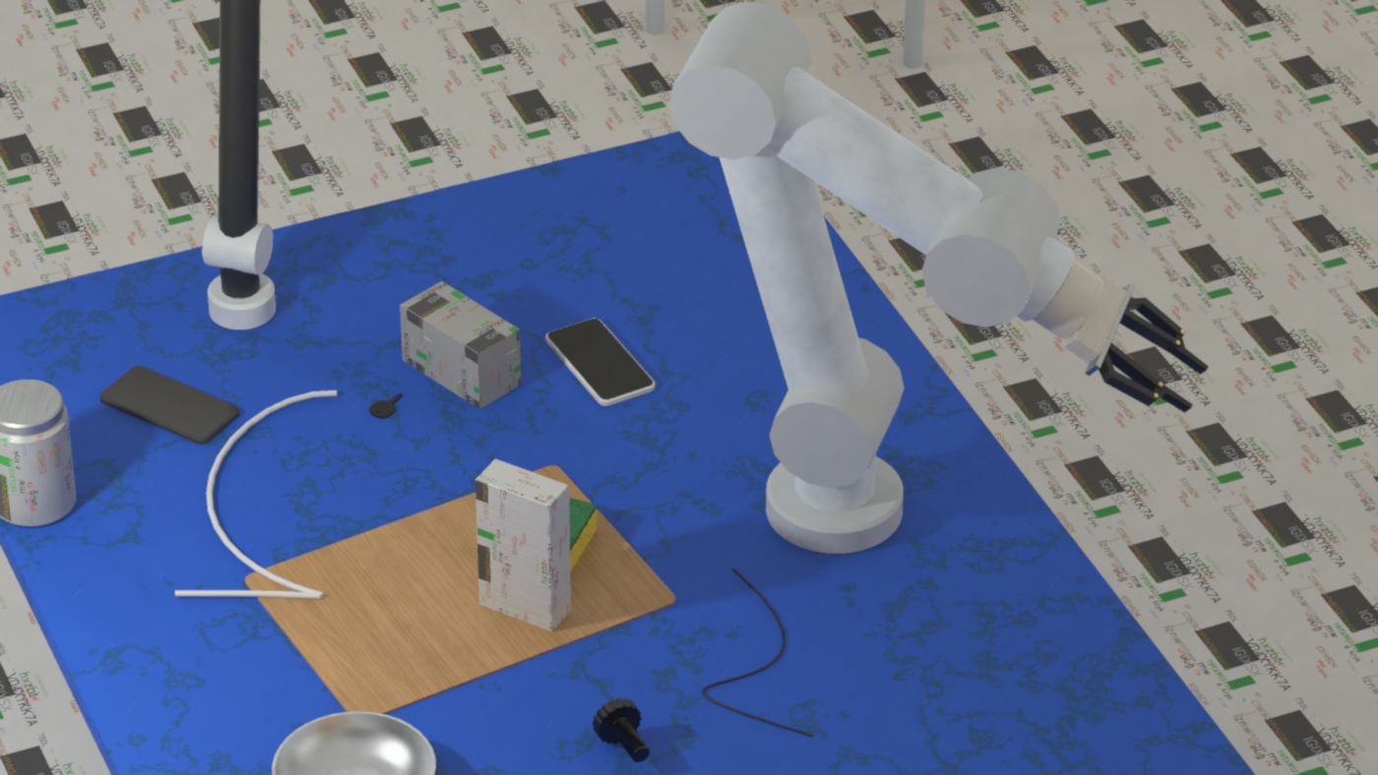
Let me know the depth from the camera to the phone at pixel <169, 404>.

4.92m

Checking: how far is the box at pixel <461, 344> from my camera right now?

4.89m

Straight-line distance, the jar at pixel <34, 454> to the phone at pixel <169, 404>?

0.25m

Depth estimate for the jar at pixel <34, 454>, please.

4.70m

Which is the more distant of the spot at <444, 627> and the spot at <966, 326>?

the spot at <966, 326>

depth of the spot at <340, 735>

4.48m

